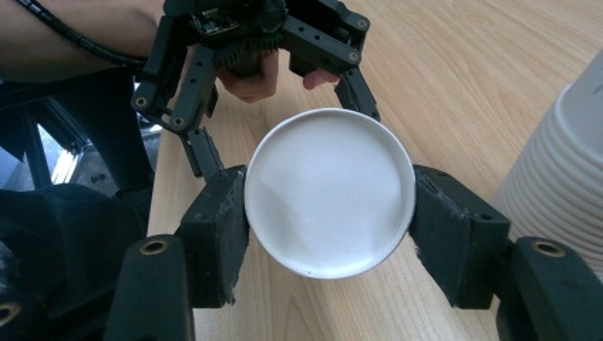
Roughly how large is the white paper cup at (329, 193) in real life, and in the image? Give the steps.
Real span ≈ 5.0 cm
Edges: (329, 108), (329, 277)
Apparent span = 277 − 108 = 169 px
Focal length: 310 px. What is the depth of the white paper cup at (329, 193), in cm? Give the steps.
Depth = focal length × real span ÷ apparent span = 310 × 5.0 ÷ 169 = 9.2 cm
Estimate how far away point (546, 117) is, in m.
0.145
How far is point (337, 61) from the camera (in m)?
0.175
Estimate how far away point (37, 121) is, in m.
1.104
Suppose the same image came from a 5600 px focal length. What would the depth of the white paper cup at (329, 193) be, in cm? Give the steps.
Depth = focal length × real span ÷ apparent span = 5600 × 5.0 ÷ 169 = 165.7 cm
